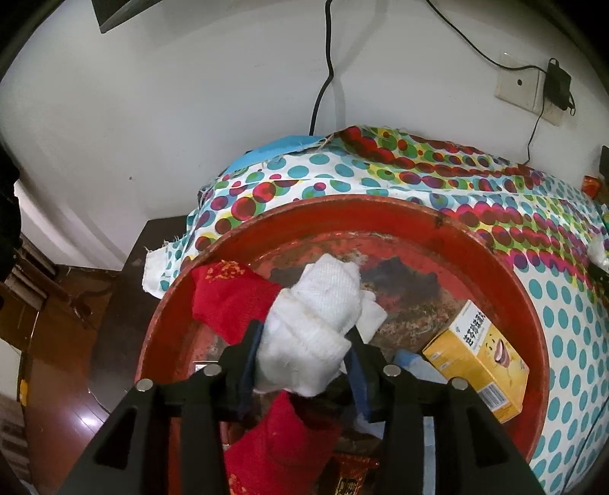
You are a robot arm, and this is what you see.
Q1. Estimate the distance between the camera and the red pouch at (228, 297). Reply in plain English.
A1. From the lens, the red pouch at (228, 297) is about 0.154 metres away.

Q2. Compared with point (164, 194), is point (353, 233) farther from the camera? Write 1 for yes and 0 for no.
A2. 0

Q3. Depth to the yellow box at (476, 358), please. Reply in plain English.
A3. The yellow box at (476, 358) appears at a camera distance of 0.101 metres.

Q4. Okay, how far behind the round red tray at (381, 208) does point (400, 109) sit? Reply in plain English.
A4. Along the optical axis, point (400, 109) is offset behind the round red tray at (381, 208) by 0.065 metres.

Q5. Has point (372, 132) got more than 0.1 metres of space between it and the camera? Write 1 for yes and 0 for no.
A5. 1

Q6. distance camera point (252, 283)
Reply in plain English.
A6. From the lens, point (252, 283) is about 0.161 metres away.

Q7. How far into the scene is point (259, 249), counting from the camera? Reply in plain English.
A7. From the viewpoint of this photo, point (259, 249) is 0.221 metres away.

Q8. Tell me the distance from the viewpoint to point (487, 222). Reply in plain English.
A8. From where the picture was taken, point (487, 222) is about 0.207 metres away.

